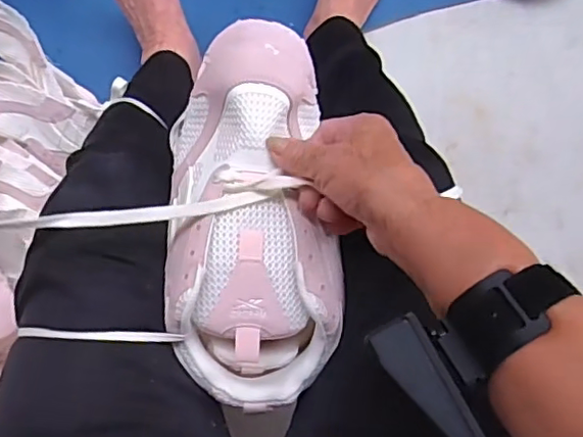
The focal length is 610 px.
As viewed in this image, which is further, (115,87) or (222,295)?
(115,87)

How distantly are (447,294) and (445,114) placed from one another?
545 millimetres

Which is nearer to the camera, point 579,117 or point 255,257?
point 255,257

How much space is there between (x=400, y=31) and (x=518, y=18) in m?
0.16

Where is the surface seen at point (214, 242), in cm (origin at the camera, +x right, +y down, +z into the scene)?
(-4.9, 1.5, 38.7)

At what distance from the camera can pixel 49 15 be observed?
0.79 metres

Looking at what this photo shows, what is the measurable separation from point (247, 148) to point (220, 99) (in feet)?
0.14

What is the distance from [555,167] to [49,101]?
614 millimetres

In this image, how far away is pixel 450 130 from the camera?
2.625 feet

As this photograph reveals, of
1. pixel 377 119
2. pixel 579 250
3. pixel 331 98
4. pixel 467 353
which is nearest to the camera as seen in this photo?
pixel 467 353

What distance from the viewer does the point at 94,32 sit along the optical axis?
815mm

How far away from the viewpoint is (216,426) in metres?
0.42

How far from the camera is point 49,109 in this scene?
62.7cm

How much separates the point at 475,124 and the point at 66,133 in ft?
1.67

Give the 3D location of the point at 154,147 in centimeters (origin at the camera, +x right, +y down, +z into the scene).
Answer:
(-11.1, -5.8, 49.4)

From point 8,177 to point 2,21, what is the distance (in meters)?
0.17

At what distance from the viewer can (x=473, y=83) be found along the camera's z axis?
81.3cm

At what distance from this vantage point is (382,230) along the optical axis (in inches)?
13.16

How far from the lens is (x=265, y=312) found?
38.6 centimetres

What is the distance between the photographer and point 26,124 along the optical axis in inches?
25.31

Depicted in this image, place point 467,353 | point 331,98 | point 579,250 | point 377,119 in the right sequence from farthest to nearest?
1. point 579,250
2. point 331,98
3. point 377,119
4. point 467,353

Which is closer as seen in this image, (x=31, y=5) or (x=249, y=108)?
(x=249, y=108)

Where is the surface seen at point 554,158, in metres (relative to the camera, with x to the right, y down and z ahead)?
(0.342, -0.078, 0.790)
